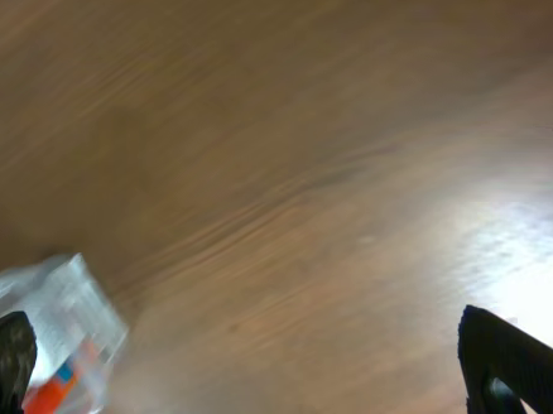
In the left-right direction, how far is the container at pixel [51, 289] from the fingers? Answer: Left 0.148 m.
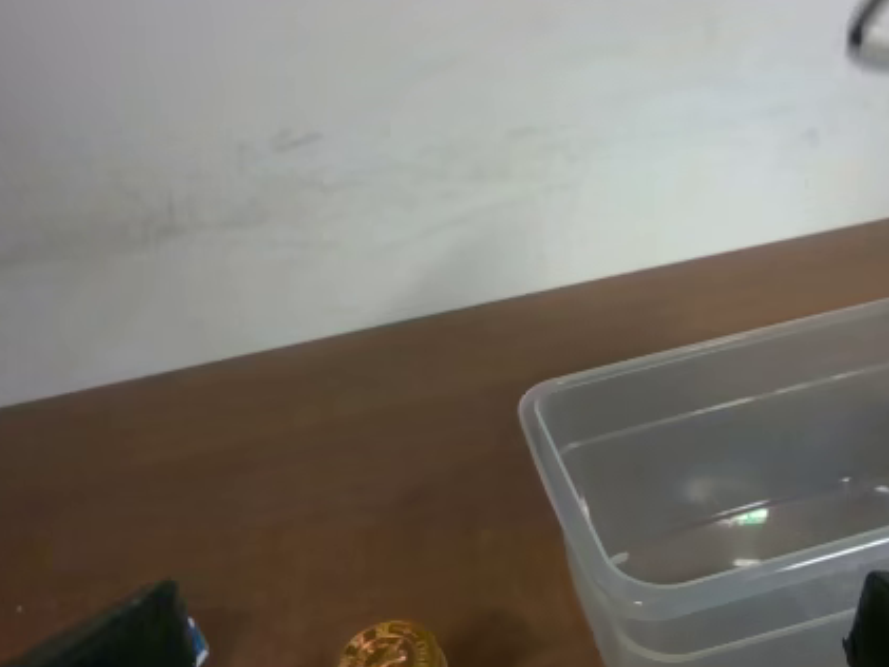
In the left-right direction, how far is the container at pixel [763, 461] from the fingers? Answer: Right 0.117 m.
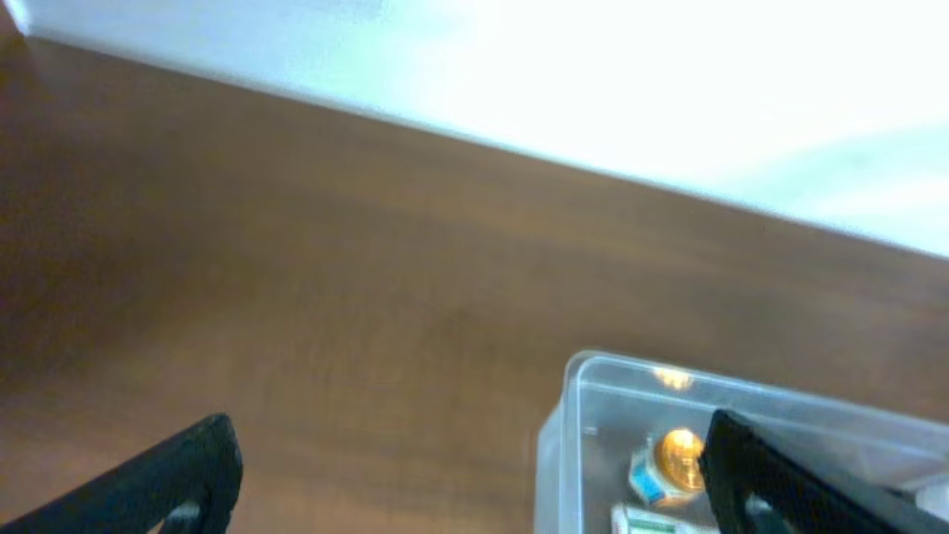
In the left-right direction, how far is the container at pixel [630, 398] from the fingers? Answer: Right 0.110 m.
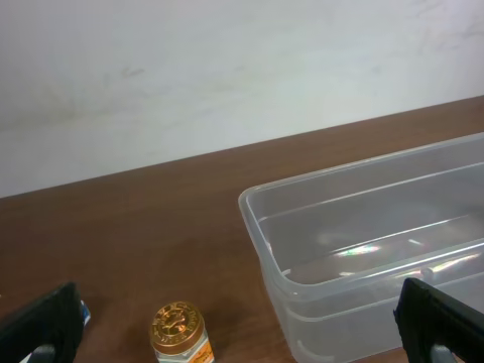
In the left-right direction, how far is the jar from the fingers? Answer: Left 0.043 m.
